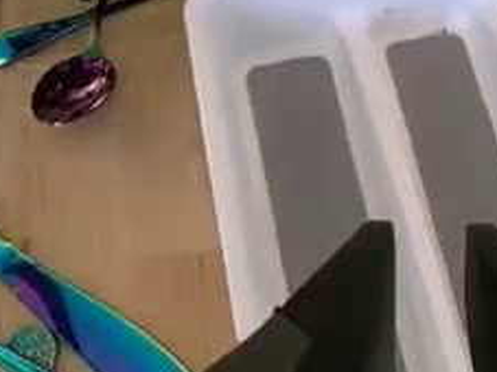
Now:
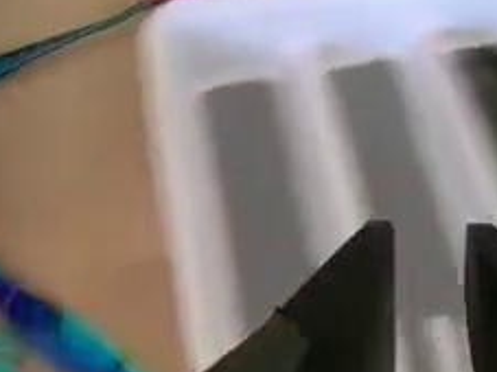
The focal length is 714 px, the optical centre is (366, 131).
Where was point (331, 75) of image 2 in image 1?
[390, 50]
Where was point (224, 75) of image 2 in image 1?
[272, 52]
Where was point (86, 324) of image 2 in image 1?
[128, 320]
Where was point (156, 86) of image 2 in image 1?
[201, 61]
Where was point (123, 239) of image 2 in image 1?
[167, 229]
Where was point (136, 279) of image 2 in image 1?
[182, 271]
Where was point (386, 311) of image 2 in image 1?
on the gripper
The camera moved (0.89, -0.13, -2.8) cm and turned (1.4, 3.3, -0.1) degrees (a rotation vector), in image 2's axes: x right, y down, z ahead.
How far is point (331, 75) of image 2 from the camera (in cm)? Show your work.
Match in image 1: (390, 50)
Lens distortion: small
With the camera's turn undone = (390, 50) rotated by (-1.4, -3.3, 0.1) degrees = (349, 68)
Parallax in x = 349 - 331 = 18 px
Pixels from centre = 349 - 366 = -17 px
Depth = (focal length · move right - pixels from centre · move ahead) / parallax = (714 · 0.89 - (-17) · (-2.8)) / 18 = (635.46 - 47.6) / 18 = 587.86 / 18 = 32.7 cm
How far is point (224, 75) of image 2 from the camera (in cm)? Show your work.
Match in image 1: (272, 52)
Lens distortion: small
With the camera's turn undone = (272, 52) rotated by (-1.4, -3.3, 0.1) degrees = (230, 69)
Parallax in x = 230 - 224 = 6 px, too small to triangulate
Depth ≈ 32.5 cm
